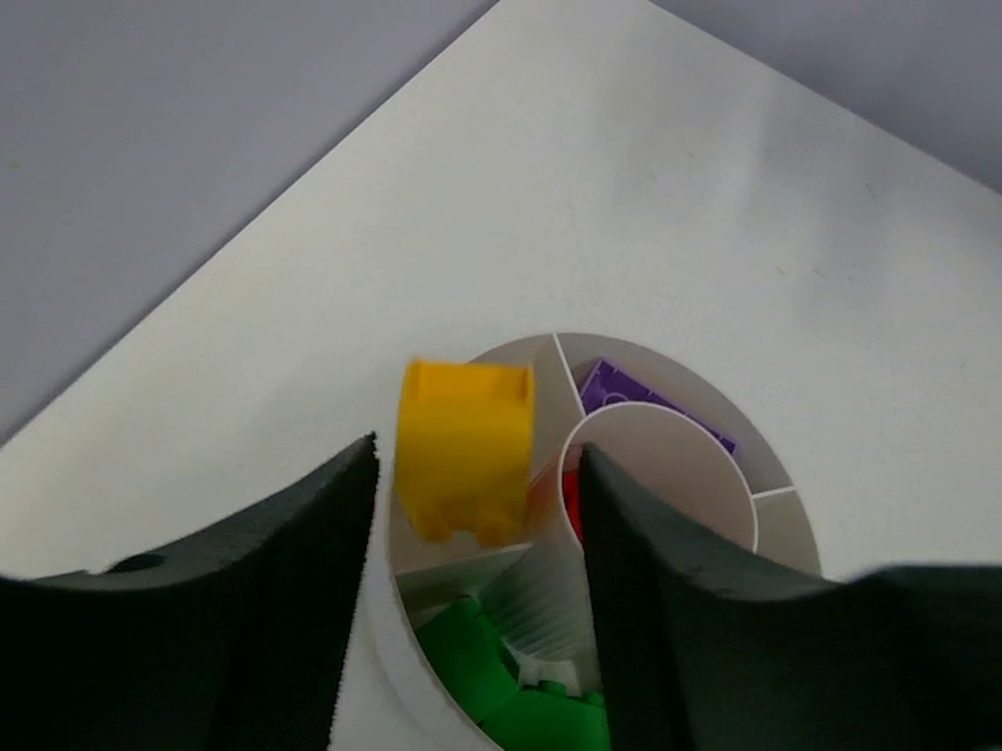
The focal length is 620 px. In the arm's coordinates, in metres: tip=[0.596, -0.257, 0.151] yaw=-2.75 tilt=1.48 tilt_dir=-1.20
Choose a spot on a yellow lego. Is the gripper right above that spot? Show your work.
Yellow lego: pixel (464, 426)
Going straight down, the gripper lands at: (474, 452)
Offset right in the picture: about -0.005 m
Offset up in the picture: about 0.002 m
Picture right, in the arm's axes = (cos(yaw), sin(yaw)) = (cos(-2.75), sin(-2.75)) = (-0.924, -0.382)
Picture up, in the arm's axes = (-sin(yaw), cos(yaw)) = (0.382, -0.924)
Move = offset right * picture right + offset up * picture up = -0.005 * (-0.924, -0.382) + 0.002 * (0.382, -0.924) = (0.005, 0.000) m
New position = tip + move = (0.596, -0.257) + (0.005, 0.000) = (0.601, -0.257) m
Distance to move = sqrt(0.005^2 + 0.000^2) = 0.005 m
Lined up (within 0.02 m)? 0.005 < 0.02, so yes
